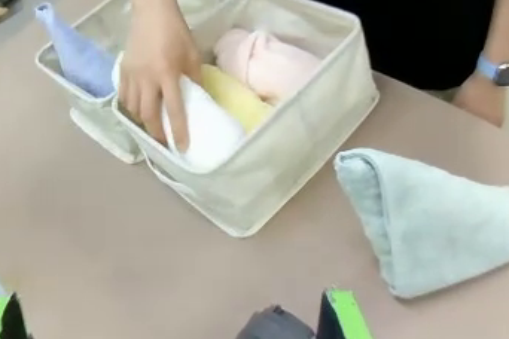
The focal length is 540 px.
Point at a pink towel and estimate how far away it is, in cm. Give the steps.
Position in the image: (274, 67)
Edge pixels: (247, 86), (277, 40)
Apparent span = √((277 − 247)² + (86 − 40)²) = 55 px
Real span ≈ 7.7 cm
Distance from the camera = focal length × real span ÷ apparent span = 540 × 7.7 ÷ 55 = 75.6 cm
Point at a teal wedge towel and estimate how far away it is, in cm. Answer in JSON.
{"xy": [439, 229], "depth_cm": 45.7}
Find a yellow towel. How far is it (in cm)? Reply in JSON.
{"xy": [228, 89], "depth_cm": 71.3}
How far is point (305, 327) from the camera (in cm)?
49.3
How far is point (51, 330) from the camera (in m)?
0.68
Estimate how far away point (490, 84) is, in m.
0.63
